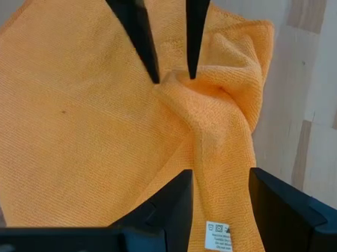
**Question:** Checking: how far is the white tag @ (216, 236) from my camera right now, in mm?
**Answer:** 194mm

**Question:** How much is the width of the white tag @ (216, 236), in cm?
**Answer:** 2.1cm

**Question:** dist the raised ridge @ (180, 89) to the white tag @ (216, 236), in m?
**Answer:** 0.120m

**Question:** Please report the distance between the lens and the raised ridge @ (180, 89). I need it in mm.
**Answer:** 183mm

